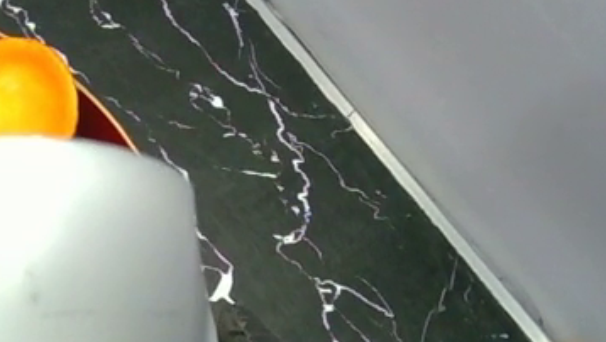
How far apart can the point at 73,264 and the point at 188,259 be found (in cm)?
1.9

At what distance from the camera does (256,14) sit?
41.5 centimetres

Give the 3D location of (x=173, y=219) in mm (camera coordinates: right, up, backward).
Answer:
(-17, -6, -95)

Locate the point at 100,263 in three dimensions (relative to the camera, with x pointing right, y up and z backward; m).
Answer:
(-0.024, -0.011, -0.083)

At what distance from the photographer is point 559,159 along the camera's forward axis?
361 mm

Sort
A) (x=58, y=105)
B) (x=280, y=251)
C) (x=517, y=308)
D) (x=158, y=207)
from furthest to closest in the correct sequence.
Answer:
1. (x=517, y=308)
2. (x=280, y=251)
3. (x=58, y=105)
4. (x=158, y=207)

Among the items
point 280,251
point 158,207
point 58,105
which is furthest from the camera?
point 280,251

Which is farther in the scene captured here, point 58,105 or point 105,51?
point 105,51

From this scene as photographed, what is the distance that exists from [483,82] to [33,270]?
1.034 feet

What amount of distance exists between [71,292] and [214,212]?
0.933 ft

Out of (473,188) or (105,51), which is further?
(473,188)

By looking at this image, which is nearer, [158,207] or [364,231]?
[158,207]

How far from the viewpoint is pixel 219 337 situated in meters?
0.121

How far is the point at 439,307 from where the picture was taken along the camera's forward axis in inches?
15.03

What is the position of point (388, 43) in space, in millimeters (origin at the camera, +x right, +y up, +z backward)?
(41, 65, -401)

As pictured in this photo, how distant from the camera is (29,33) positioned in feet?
1.213

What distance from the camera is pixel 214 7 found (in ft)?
1.342

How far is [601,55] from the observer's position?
1.043 ft

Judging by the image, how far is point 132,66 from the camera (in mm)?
381

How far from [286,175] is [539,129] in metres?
0.116

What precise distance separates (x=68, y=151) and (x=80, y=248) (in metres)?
0.012

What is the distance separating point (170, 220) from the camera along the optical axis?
0.094 metres

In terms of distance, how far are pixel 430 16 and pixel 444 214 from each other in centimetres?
10.1
